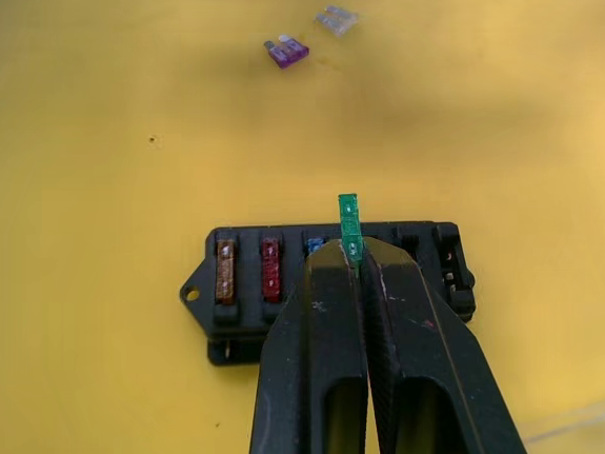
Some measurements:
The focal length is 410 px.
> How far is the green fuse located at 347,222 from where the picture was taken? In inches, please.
It's roughly 3.9 in from the lens.
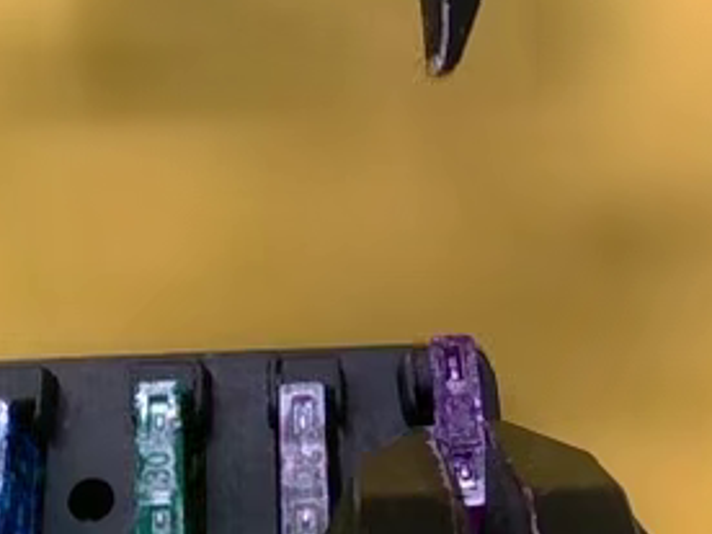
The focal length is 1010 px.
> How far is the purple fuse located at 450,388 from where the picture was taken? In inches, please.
It's roughly 4.1 in from the lens.
